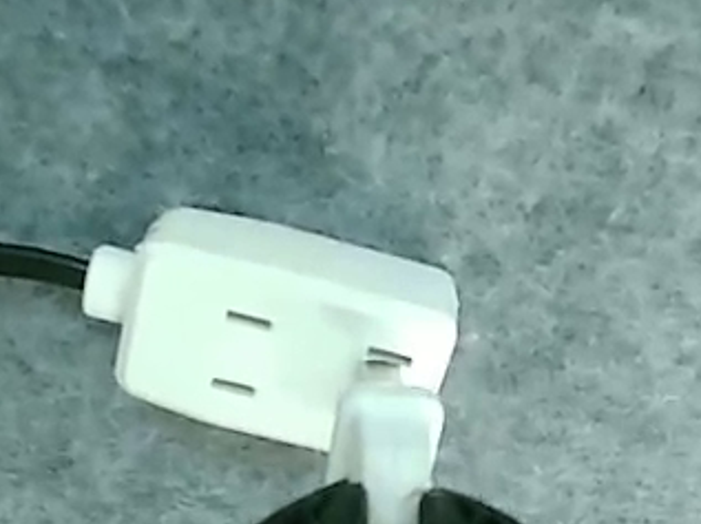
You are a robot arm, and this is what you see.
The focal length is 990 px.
Input: What is the depth value of pixel (266, 259)? Tell me briefly.
Output: Roughly 14.8 cm from the viewpoint.
Input: Not the pixel distance, the real one: how far is pixel (47, 60) from pixel (542, 226)? Tell me briefly.
Output: It's about 7.5 cm.
Input: What's the distance between pixel (266, 259) and pixel (162, 217)? Tell me briefly.
Output: Around 1.8 cm.
Input: What's the depth of pixel (454, 443) in this frame? Tell me briefly.
Output: The camera is 17.2 cm from pixel (454, 443).
Input: Would you say pixel (664, 454) lies more than 40 cm from where the camera is?
Output: no
